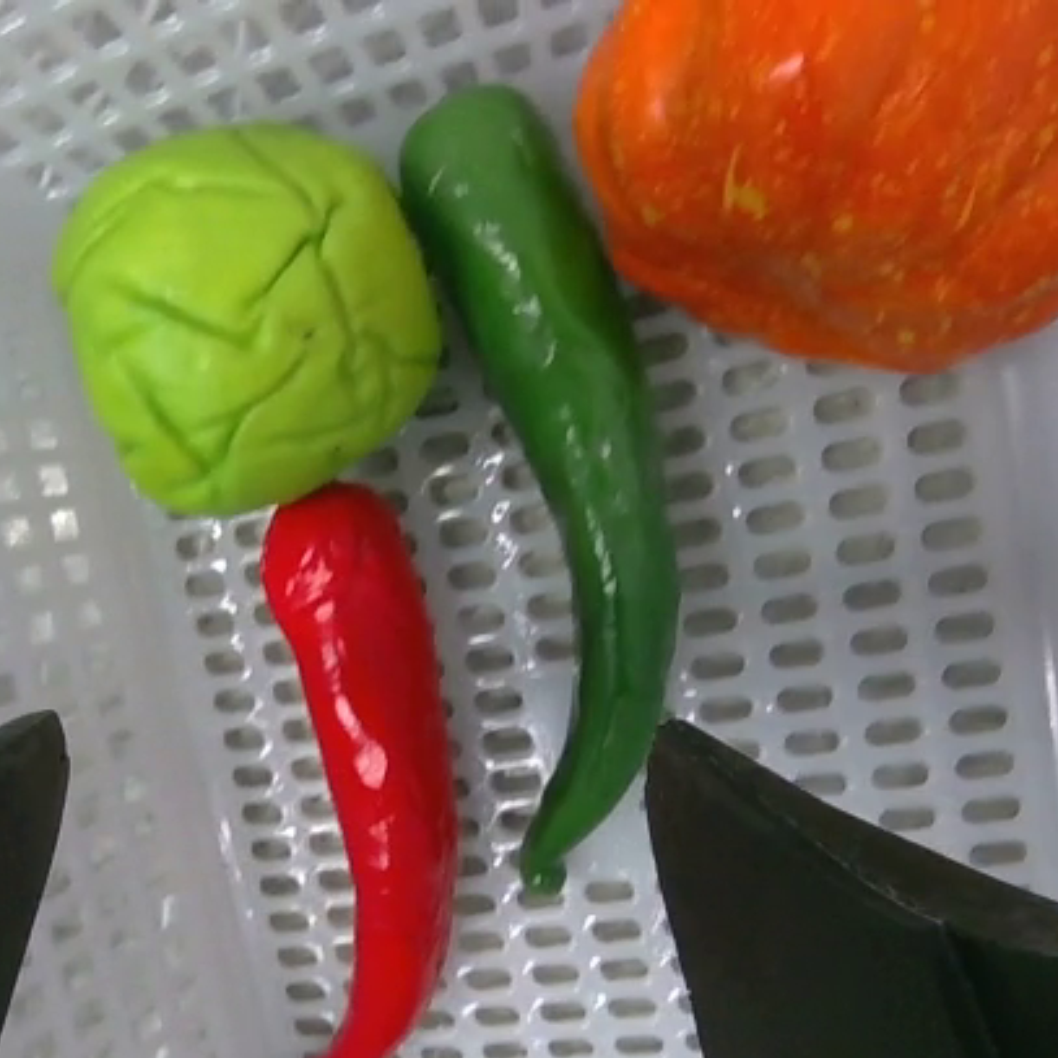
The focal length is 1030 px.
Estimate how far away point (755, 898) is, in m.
0.10
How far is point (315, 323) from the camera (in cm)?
16.3
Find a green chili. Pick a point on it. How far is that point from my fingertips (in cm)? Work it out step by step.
Where the fingertips would meet: at (347, 745), depth ≈ 14.9 cm
Green chili: at (510, 245), depth ≈ 17.8 cm
Forward = object depth - fingertip depth = 17.8 - 14.9 = 2.9 cm
Right of the fingertips ≈ 2.7 cm
Down from the fingertips ≈ -8.4 cm
Total distance = sqrt(forward^2 + right^2 + down^2) = sqrt(2.9^2 + 2.7^2 + (-8.4)^2) = 9.3 cm
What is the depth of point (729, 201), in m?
0.14
